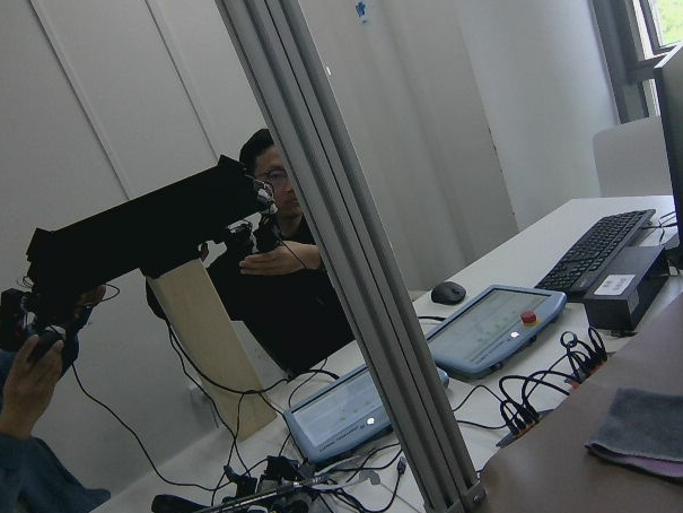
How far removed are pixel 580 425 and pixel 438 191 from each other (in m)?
2.058

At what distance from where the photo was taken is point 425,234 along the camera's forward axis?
2807 millimetres

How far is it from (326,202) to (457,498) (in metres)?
0.354

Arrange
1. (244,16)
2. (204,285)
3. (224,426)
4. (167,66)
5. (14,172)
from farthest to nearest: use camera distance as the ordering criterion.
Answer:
(167,66)
(14,172)
(224,426)
(204,285)
(244,16)

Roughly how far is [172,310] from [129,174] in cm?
135.1

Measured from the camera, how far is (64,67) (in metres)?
2.019

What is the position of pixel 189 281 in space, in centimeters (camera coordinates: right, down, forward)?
(-29.3, 4.9, 101.3)

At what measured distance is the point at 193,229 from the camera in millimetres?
993

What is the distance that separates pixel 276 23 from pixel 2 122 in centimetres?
194.6

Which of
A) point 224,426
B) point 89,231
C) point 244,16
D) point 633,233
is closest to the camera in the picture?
point 244,16

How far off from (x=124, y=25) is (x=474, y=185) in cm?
164.2

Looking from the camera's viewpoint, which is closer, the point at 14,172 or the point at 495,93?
the point at 14,172

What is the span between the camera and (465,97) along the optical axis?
2.279 m

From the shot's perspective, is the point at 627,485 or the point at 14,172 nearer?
the point at 627,485

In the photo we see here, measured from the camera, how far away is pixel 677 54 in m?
0.843

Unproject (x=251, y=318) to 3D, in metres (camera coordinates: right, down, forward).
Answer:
(-0.245, 0.167, 1.424)

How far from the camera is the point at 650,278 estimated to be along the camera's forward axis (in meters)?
0.999

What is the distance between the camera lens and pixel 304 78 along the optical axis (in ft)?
1.490

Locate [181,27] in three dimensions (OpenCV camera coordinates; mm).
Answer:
(-666, -951, 2197)

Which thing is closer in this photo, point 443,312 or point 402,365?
point 402,365

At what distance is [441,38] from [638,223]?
4.259 feet

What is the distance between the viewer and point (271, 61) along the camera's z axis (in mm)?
443

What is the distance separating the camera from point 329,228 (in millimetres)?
479
